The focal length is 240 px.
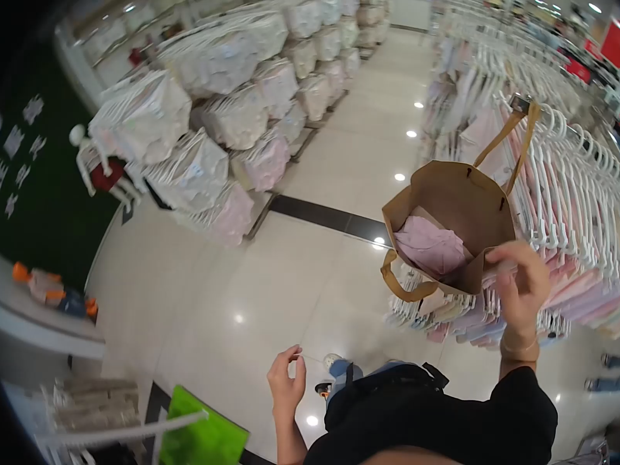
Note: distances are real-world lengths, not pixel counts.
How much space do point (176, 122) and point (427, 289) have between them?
35.15 inches

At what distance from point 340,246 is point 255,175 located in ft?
2.16

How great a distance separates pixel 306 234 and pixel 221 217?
54.9 cm

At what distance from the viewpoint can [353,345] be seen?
1212mm

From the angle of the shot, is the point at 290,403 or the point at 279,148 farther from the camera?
the point at 279,148

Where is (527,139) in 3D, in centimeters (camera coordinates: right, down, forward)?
(24.2, -11.2, 17.0)

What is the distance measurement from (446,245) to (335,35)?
1.71 m

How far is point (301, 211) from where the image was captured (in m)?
1.62

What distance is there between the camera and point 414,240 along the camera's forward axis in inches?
17.60

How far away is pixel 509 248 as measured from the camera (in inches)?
6.11

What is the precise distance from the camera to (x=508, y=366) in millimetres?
236

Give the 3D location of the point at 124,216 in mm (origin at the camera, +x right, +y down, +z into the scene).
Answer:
(-1871, -172, 1853)

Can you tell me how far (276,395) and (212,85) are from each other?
1014 millimetres

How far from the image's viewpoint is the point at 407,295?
1.126 feet

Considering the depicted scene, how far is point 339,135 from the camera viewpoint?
6.119ft

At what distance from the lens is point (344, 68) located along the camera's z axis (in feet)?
5.36

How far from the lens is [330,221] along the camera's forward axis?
1.55 m

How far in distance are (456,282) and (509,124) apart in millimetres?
318

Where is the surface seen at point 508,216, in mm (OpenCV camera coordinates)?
(252, -24, 227)
